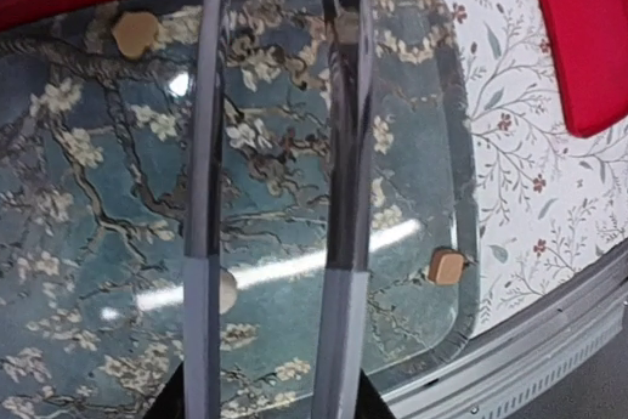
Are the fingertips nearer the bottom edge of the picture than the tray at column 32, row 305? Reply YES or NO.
YES

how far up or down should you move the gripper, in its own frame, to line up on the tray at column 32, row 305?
94 mm down

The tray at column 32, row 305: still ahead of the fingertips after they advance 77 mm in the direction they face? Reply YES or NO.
YES

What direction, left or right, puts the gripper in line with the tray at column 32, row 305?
left

